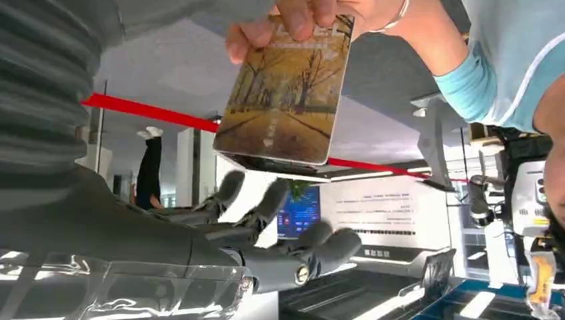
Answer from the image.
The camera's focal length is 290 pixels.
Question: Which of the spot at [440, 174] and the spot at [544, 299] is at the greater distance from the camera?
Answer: The spot at [440, 174]

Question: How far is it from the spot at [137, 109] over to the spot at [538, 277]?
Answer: 1.92 m

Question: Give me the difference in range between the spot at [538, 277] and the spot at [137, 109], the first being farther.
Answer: 0.31 m

